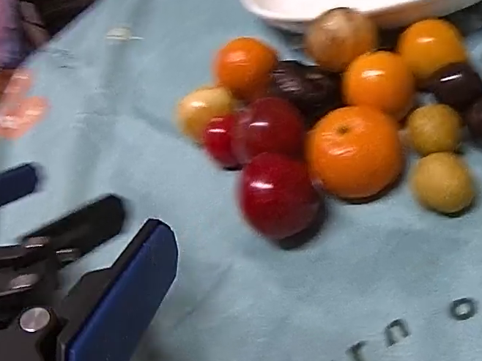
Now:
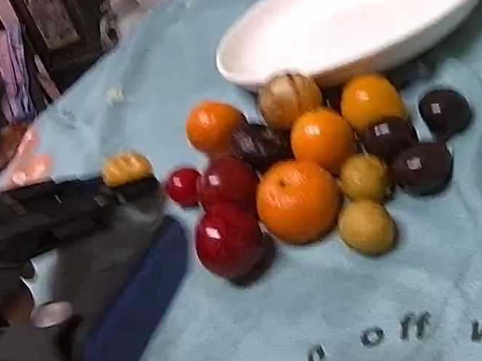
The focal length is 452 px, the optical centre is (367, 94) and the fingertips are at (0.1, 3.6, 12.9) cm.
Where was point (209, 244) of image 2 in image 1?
[256, 196]
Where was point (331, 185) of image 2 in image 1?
[395, 135]
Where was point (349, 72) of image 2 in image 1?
[405, 14]
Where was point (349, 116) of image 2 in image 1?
[410, 61]
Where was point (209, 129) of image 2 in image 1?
[242, 68]
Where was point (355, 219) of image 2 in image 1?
[435, 172]
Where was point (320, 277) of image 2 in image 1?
[389, 239]
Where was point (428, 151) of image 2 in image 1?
out of view
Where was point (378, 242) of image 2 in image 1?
[460, 200]
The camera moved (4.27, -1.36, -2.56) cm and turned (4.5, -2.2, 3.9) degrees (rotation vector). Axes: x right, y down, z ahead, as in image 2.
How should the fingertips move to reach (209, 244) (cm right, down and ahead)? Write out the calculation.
In image 1: (256, 196)
Lens distortion: too large to triangulate
Depth by eye: about 21.1 cm
Right of the camera: about -8.1 cm
Down from the camera: about 7.6 cm
From the fingertips = (right, down, depth) - fingertips = (-8.1, 7.6, 21.1) - (0.1, 3.6, 12.9) = (-8.2, 4.0, 8.2) cm
Between the fingers? no
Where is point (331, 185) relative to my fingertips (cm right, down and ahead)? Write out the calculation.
In image 1: (395, 135)
Lens distortion: small
Corrected for the turn = (395, 135) rotated by (-4.5, 2.2, -3.9) degrees = (417, 169)
Shift in x = 417 - 331 = 86 px
Pixels from centre = 417 - 367 = 50 px
Depth = (focal length * move right - pixels from centre * move ahead) / shift = (452 * 4.27 - 50 * (-2.56)) / 86 = (1930.04 - (-128)) / 86 = 2058.04 / 86 = 23.9 cm
Right of the camera = (x - centre x) * depth / focal length = (331 - 367) * 23.9 / 452 = -1.9 cm
Down from the camera = (y - centre y) * depth / focal length = (185 - 94) * 23.9 / 452 = 4.8 cm
From the fingertips = (right, down, depth) - fingertips = (-1.9, 4.8, 23.9) - (0.1, 3.6, 12.9) = (-2.0, 1.2, 11.0) cm
Between the fingers? no
